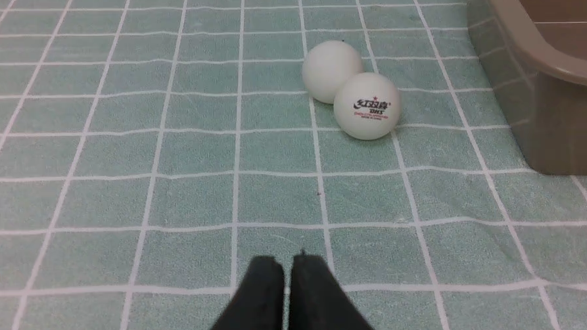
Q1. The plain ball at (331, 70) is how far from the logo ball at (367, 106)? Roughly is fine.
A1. Around 4 centimetres.

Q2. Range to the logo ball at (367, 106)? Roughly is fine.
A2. 34 centimetres from the camera.

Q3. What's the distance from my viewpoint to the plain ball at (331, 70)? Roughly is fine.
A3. Depth: 37 centimetres.

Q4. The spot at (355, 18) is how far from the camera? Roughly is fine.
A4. Looks like 47 centimetres.

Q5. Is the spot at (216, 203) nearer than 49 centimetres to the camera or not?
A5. yes

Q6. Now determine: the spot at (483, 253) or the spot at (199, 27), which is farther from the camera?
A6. The spot at (199, 27) sits farther back.

